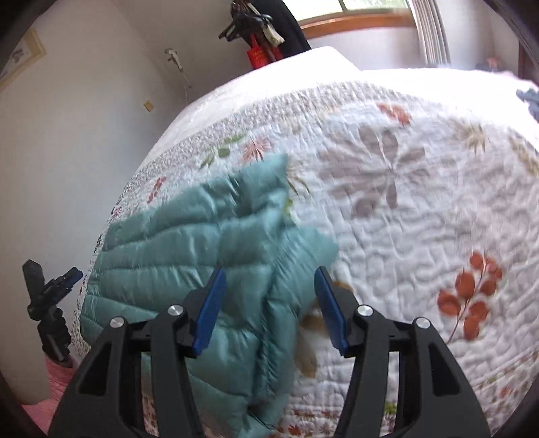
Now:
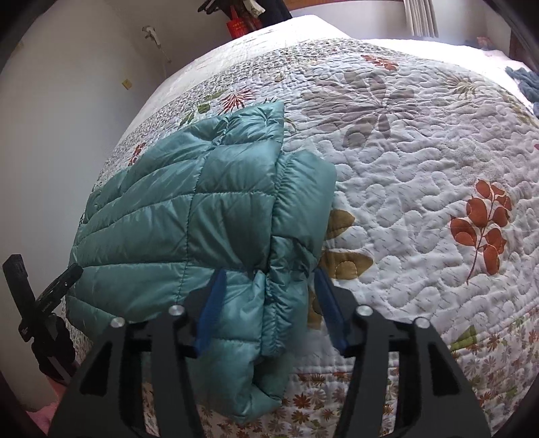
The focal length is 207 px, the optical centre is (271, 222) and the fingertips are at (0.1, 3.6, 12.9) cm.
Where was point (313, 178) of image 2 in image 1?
[312, 255]
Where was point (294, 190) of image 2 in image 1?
[293, 264]
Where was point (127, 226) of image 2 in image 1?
[155, 280]
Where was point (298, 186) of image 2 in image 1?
[298, 260]
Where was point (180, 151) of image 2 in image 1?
[198, 212]
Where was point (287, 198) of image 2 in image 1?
[286, 270]
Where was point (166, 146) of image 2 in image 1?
[185, 201]
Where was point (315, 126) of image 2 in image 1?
[327, 191]
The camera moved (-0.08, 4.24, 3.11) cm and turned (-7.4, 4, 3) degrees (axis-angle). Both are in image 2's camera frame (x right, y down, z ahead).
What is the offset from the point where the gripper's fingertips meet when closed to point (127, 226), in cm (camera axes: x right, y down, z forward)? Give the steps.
Same point in image 1: (155, 280)
Lens distortion: too large to triangulate
Depth: about 17.5 cm
Right of the camera: about -14.8 cm
Down from the camera: about 0.4 cm
Offset = (right, down, depth) - fingertips = (-14.8, 0.4, 17.5) - (0.1, 3.6, 12.9) = (-14.9, -3.2, 4.6) cm
Between the fingers? no
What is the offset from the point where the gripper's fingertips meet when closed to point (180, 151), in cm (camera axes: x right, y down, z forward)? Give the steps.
Same point in image 1: (198, 212)
Lens distortion: too large to triangulate
Depth: about 21.6 cm
Right of the camera: about -10.7 cm
Down from the camera: about -8.4 cm
Offset = (right, down, depth) - fingertips = (-10.7, -8.4, 21.6) - (0.1, 3.6, 12.9) = (-10.8, -12.0, 8.7) cm
Between the fingers? no
